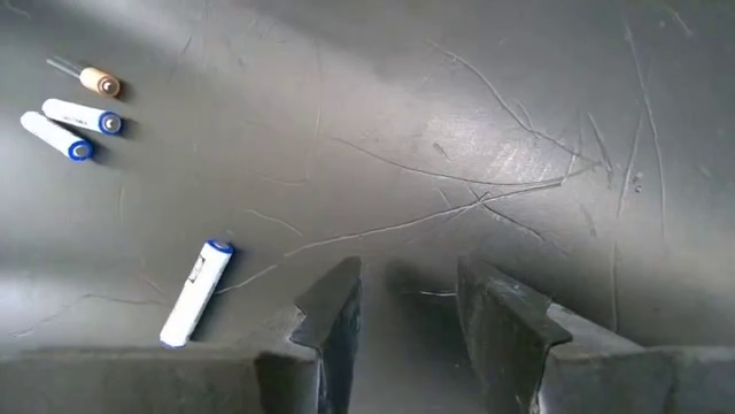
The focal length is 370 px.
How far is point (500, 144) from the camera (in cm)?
11.7
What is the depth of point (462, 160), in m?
0.120
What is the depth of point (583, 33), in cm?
11.2
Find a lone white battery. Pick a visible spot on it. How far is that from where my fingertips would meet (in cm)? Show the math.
Where the fingertips would meet: pixel (406, 273), depth: about 10.9 cm
Lone white battery: pixel (195, 292), depth: about 13.8 cm
Forward = object depth - fingertip depth = 13.8 - 10.9 = 2.9 cm
Right of the fingertips: about -7.5 cm
Down from the fingertips: about 1.2 cm
Total distance = sqrt(forward^2 + right^2 + down^2) = sqrt(2.9^2 + (-7.5)^2 + 1.2^2) = 8.1 cm
